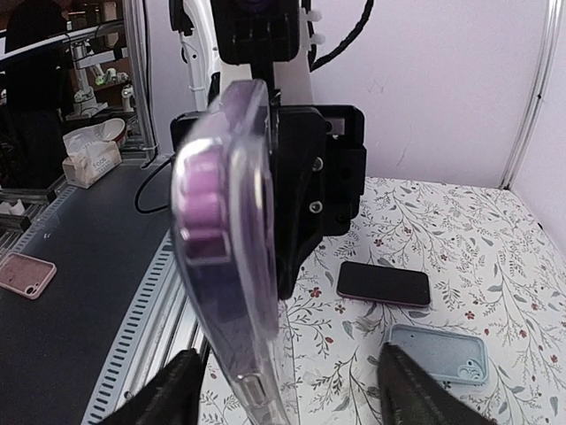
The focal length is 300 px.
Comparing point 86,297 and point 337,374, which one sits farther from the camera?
point 86,297

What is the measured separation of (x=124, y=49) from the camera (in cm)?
66.0

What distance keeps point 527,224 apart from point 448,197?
0.732ft

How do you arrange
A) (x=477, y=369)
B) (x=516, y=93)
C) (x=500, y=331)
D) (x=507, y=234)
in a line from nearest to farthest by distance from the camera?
(x=477, y=369) < (x=500, y=331) < (x=507, y=234) < (x=516, y=93)

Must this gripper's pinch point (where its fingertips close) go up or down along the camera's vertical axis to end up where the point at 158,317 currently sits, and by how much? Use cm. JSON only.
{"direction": "down", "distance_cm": 9.9}

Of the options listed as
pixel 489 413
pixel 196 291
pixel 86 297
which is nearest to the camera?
pixel 196 291

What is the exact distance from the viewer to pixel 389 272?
17.88 inches

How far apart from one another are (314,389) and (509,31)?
0.843 metres

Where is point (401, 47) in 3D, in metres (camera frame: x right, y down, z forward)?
(0.264, -0.366, 0.575)

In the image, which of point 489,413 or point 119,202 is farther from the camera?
point 119,202

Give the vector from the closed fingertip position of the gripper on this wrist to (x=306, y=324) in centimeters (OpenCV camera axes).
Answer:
(2.9, 10.2, 29.6)

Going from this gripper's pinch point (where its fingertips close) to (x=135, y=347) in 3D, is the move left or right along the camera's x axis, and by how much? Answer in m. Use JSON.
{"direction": "left", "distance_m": 0.201}

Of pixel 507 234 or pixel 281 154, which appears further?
pixel 507 234

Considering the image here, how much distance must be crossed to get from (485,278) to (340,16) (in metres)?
0.594

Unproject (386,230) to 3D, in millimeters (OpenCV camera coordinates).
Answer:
(194, 38, 547)

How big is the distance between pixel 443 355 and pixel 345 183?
33.0cm

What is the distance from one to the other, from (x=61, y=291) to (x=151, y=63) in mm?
549

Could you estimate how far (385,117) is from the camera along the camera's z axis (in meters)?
0.683

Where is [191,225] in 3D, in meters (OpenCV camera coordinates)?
(-0.013, 0.002, 0.042)

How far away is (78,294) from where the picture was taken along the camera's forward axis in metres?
0.401

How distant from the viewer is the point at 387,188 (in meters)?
0.668

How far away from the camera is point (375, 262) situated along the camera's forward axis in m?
0.481

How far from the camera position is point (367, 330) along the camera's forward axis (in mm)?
379

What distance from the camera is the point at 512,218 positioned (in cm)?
58.2

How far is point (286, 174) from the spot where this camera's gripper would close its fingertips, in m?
0.065

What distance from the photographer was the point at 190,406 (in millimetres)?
68

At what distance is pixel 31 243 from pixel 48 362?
31.6cm
